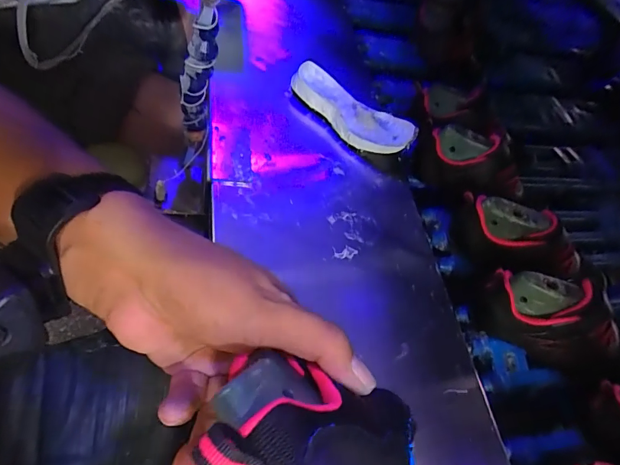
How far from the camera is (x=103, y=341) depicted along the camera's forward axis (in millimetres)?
425

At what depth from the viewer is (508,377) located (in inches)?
16.76

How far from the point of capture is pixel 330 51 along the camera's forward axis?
0.73 metres

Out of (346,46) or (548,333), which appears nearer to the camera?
(548,333)

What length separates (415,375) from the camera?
370 mm

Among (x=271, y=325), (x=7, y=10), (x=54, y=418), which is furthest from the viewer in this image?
(x=7, y=10)

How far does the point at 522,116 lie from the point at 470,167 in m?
0.29

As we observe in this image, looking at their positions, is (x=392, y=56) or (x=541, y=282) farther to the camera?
(x=392, y=56)

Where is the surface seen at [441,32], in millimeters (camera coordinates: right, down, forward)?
(245, -372, 752)

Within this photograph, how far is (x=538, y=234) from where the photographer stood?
1.442 feet

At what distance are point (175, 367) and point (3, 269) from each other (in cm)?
9.8

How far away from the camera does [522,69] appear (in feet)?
2.64

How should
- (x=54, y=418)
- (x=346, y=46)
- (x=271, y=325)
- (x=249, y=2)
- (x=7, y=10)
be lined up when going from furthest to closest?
(x=346, y=46), (x=249, y=2), (x=7, y=10), (x=54, y=418), (x=271, y=325)

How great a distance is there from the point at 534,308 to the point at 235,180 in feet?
1.11

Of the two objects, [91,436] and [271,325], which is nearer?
[271,325]

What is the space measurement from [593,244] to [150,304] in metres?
0.60

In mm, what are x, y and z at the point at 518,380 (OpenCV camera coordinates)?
(222, 158, 428)

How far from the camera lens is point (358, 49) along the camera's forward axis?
0.74 metres

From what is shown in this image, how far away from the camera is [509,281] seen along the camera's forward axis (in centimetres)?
41.6

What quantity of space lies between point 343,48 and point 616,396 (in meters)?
0.66

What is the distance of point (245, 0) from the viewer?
624 mm

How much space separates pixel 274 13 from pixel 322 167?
32.8 centimetres

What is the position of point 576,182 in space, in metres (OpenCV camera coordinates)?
(0.427, -0.080, 0.647)
